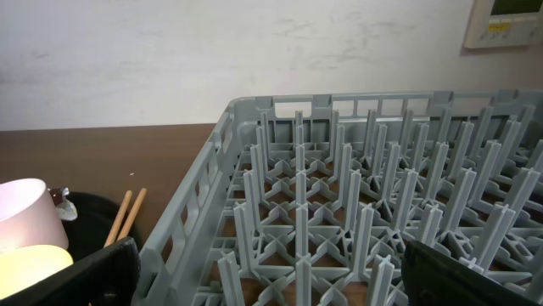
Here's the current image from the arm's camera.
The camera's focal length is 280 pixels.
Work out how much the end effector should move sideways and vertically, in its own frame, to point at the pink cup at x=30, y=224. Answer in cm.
Move the gripper 23.6 centimetres to the left and 10.6 centimetres down.

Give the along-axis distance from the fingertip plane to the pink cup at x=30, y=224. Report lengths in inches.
Looks like 5.6 inches.

